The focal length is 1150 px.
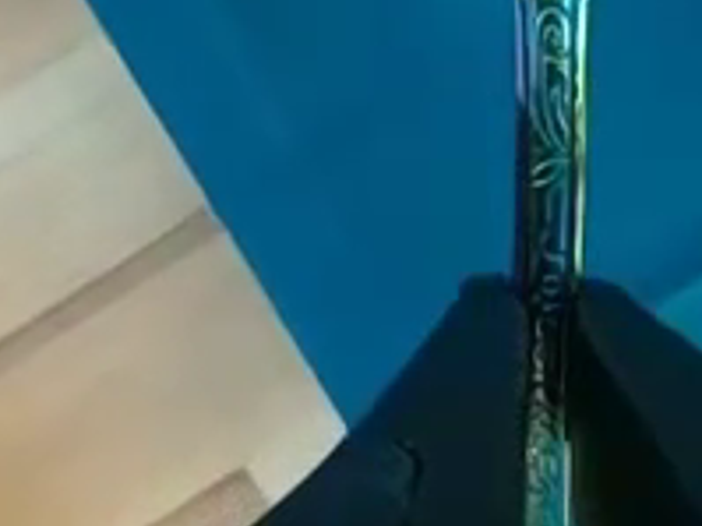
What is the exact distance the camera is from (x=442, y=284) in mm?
234

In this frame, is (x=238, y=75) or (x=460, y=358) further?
(x=238, y=75)

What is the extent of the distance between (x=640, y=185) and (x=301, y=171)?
0.230 ft

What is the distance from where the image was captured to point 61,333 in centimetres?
22.6

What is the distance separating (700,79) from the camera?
0.225 meters

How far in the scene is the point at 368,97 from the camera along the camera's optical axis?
0.218 m

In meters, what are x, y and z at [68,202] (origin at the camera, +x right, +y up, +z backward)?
(-0.052, 0.012, -0.218)

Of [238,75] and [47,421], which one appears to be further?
[47,421]

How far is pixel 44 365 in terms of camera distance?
0.228 m

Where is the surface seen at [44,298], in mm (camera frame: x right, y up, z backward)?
(-57, -6, -223)

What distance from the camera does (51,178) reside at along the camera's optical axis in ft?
0.707

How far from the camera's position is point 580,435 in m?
0.090

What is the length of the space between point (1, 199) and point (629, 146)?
0.122 m

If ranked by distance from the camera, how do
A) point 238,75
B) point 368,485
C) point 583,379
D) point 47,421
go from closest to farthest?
1. point 368,485
2. point 583,379
3. point 238,75
4. point 47,421

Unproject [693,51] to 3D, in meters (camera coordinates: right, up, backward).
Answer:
(0.069, 0.043, -0.223)

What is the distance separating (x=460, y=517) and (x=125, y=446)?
18.1cm

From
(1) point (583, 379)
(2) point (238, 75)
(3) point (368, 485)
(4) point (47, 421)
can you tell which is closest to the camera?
(3) point (368, 485)

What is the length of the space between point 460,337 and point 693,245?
6.29 inches

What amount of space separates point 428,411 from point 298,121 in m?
0.145

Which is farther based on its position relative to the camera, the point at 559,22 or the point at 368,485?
the point at 559,22

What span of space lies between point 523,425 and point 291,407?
16.3 centimetres

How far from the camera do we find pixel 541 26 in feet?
0.312

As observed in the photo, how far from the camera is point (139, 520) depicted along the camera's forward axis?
9.54 inches
